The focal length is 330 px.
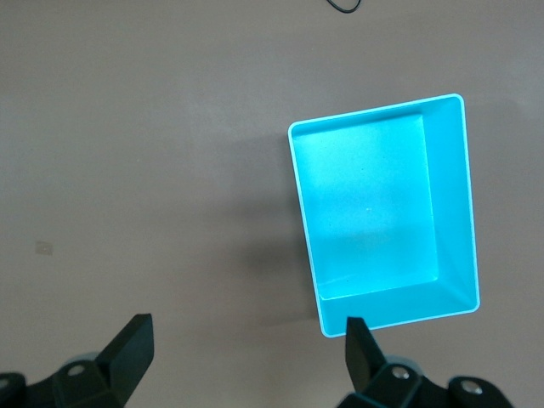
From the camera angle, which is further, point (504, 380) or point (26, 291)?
point (504, 380)

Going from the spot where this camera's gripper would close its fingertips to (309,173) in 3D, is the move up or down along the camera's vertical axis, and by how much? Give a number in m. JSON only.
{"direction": "up", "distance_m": 0.113}

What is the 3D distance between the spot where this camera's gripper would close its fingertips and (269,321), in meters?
0.46

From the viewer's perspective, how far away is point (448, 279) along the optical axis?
1.811 ft

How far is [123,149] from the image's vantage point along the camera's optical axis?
1.781 feet

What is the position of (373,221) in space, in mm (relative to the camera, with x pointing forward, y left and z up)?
(566, -171, -28)

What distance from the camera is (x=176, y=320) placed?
59.1 centimetres

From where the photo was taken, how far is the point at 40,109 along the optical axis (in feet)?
1.74

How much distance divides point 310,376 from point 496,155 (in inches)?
20.26

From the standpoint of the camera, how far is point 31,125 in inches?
21.05

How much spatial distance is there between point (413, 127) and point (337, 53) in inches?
6.85

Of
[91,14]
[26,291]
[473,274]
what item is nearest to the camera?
[473,274]

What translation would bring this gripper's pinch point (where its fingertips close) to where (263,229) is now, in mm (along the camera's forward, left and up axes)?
(403, 8, 19)

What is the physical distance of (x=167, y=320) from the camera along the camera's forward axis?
59.1 centimetres

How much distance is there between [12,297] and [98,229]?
0.20 m

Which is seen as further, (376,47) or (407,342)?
(407,342)

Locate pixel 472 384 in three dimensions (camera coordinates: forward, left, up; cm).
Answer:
(9.6, -5.8, -5.3)

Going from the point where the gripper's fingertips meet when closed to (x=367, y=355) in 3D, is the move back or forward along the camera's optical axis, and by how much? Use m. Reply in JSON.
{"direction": "back", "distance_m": 0.048}

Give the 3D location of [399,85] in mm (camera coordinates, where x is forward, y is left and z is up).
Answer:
(534, -205, 196)

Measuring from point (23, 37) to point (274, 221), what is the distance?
19.42 inches

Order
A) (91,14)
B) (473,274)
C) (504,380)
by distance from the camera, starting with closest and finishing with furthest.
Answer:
(473,274) < (91,14) < (504,380)

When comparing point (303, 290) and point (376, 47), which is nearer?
point (376, 47)

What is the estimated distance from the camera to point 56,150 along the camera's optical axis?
0.54 meters

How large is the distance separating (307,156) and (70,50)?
1.358 ft

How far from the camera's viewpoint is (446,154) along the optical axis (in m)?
0.49

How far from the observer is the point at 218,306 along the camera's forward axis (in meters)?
0.59

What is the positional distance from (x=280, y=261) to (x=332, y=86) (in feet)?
1.00
